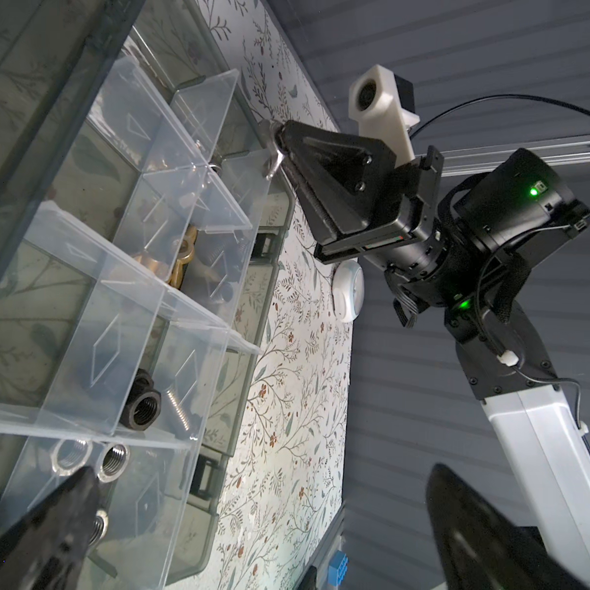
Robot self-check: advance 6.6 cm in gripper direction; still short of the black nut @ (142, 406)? Yep
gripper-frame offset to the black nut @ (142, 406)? Left 7.3 cm; down 6.5 cm; forward 9.8 cm
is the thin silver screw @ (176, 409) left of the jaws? Yep
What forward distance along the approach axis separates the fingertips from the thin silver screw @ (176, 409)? ~10.0 cm
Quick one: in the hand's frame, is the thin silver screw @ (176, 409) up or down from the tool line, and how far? Down 7.0 cm
